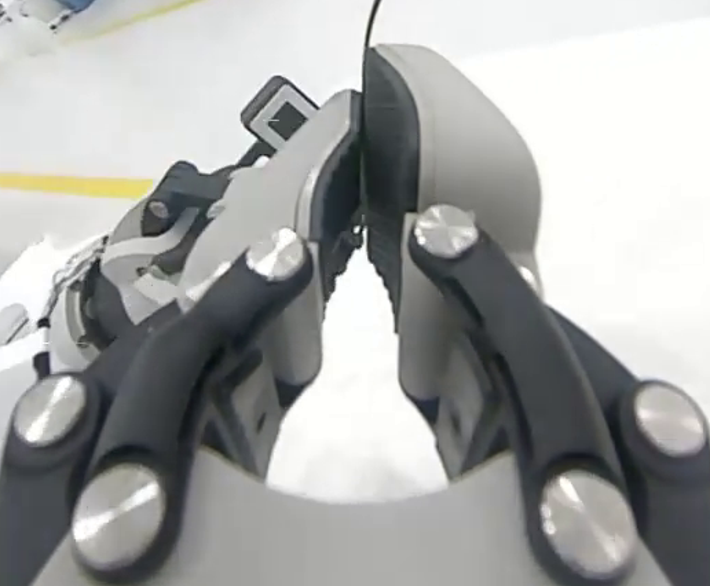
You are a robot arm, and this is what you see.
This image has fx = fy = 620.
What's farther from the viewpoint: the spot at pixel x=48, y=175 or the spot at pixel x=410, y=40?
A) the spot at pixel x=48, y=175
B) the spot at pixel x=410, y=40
A
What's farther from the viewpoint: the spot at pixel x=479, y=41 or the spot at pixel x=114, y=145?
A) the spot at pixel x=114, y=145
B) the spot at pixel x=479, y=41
A
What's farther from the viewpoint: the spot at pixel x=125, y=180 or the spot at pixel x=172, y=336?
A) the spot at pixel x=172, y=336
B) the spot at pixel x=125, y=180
B
